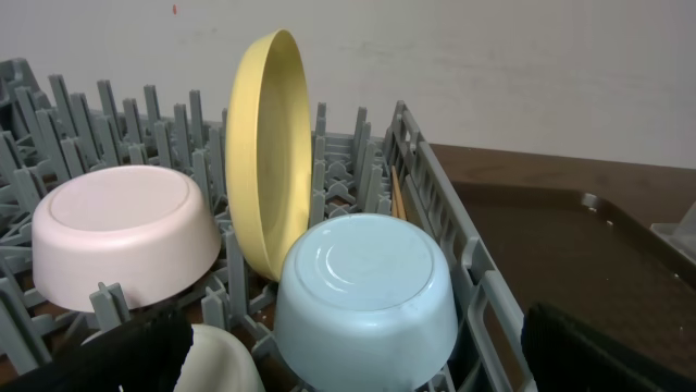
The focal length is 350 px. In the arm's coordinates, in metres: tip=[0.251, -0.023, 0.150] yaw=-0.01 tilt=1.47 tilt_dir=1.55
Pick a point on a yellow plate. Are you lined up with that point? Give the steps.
Yellow plate: at (266, 152)
Spot straight below the gripper: below the image
Error right in the image ≈ -0.062 m
Error up in the image ≈ 0.204 m
Image right, in the arm's axes = (cos(yaw), sin(yaw)) = (cos(-0.01), sin(-0.01)) = (1.000, -0.010)
Image up, in the arm's axes = (-sin(yaw), cos(yaw)) = (0.010, 1.000)
Move = error right * image right + error up * image up = -0.062 * (1.000, -0.010) + 0.204 * (0.010, 1.000) = (-0.060, 0.205) m
Target = tip + move = (0.251, -0.023) + (-0.060, 0.205) = (0.191, 0.182) m
Length of the move = sqrt((-0.060)^2 + 0.205^2) = 0.214 m
Lined up (within 0.02 m)? 0.214 >= 0.02, so no
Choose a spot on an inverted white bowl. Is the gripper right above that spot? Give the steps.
Inverted white bowl: at (124, 245)
Spot straight below the gripper: below the image
Error right in the image ≈ -0.124 m
Error up in the image ≈ 0.098 m
Image right, in the arm's axes = (cos(yaw), sin(yaw)) = (cos(-0.01), sin(-0.01)) = (1.000, -0.010)
Image up, in the arm's axes = (-sin(yaw), cos(yaw)) = (0.010, 1.000)
Move = error right * image right + error up * image up = -0.124 * (1.000, -0.010) + 0.098 * (0.010, 1.000) = (-0.123, 0.099) m
Target = tip + move = (0.251, -0.023) + (-0.123, 0.099) = (0.128, 0.076) m
Length of the move = sqrt((-0.123)^2 + 0.099^2) = 0.158 m
Lined up (within 0.02 m)? 0.158 >= 0.02, so no
